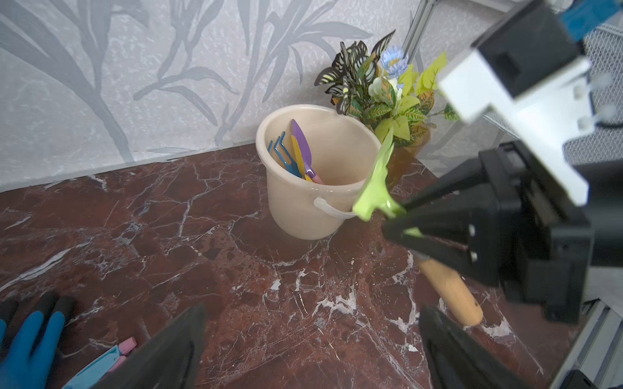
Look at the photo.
Q: With respect to the gripper, is the pink nozzle seen at (126, 346) located on the left or on the right?
A: left
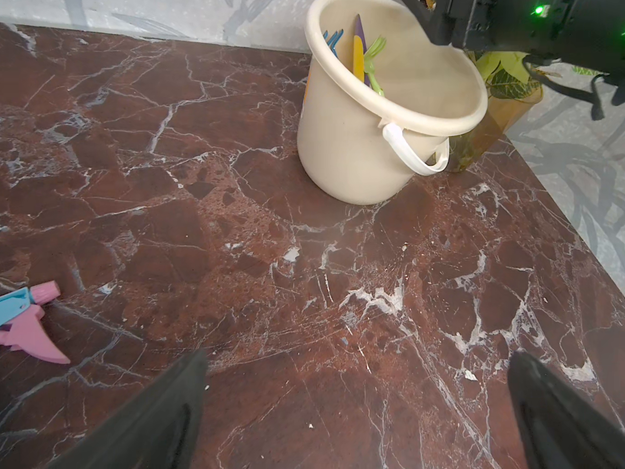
Q: With respect to the gripper, is the pink nozzle seen at (46, 292) located on the left or on the right?
A: left
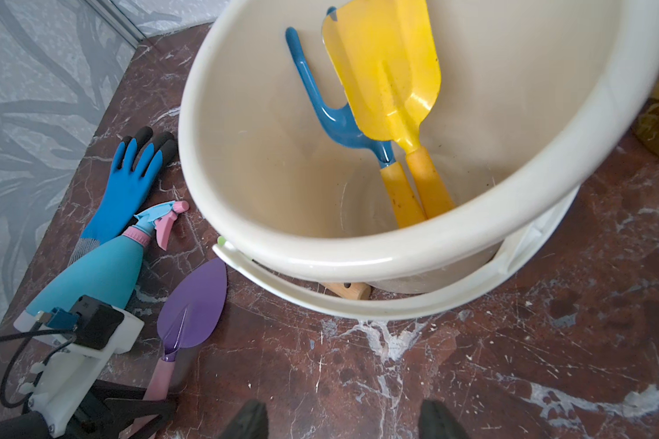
Q: With respect to the gripper, is the yellow shovel seen at (376, 33) located on the left or on the right?
A: right
